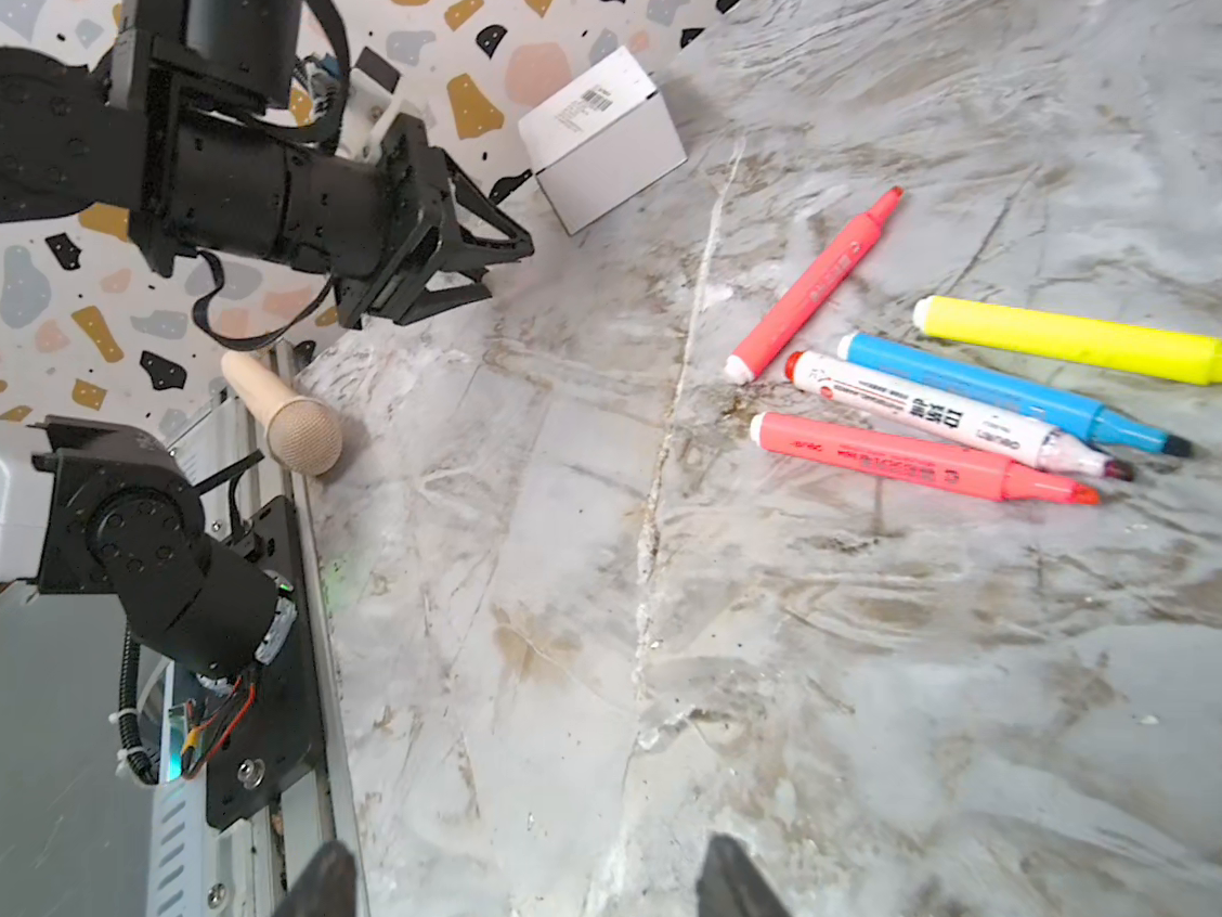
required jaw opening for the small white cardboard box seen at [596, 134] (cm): 9
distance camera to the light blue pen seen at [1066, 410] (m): 0.25
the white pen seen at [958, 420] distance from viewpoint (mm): 268
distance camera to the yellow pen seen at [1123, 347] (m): 0.25
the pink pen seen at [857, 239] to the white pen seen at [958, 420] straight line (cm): 12
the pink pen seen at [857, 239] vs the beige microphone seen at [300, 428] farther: beige microphone
